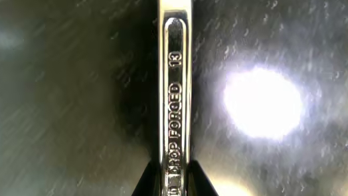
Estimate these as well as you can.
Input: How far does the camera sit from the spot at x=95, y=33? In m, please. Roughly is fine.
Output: 0.08 m
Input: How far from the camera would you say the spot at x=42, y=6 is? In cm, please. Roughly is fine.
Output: 8 cm
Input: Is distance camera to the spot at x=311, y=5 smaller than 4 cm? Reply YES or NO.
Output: NO
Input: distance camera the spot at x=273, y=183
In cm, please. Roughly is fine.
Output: 11 cm
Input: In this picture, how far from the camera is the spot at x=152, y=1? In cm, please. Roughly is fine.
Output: 8 cm
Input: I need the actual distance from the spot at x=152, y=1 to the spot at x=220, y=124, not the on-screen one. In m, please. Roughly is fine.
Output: 0.06 m
